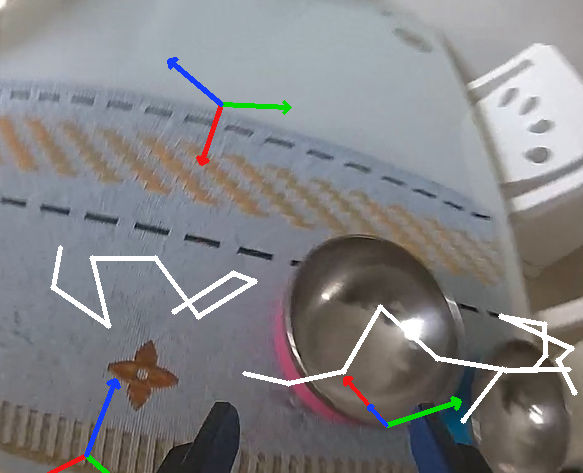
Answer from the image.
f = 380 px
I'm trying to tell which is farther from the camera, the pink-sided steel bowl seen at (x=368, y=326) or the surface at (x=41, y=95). The surface at (x=41, y=95).
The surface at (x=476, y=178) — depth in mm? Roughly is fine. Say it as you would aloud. Four hundred forty-six millimetres.
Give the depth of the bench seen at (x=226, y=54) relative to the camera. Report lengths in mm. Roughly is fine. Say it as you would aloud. Four hundred sixteen millimetres.
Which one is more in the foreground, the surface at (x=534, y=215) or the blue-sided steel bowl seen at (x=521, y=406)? The blue-sided steel bowl seen at (x=521, y=406).
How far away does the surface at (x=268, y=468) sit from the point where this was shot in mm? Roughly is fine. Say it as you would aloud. Two hundred millimetres.
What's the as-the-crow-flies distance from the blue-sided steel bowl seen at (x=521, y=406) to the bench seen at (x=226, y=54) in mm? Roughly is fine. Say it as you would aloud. Four hundred sixty-eight millimetres.
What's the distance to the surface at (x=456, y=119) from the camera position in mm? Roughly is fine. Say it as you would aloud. Five hundred twenty millimetres.
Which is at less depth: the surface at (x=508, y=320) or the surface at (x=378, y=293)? The surface at (x=378, y=293).
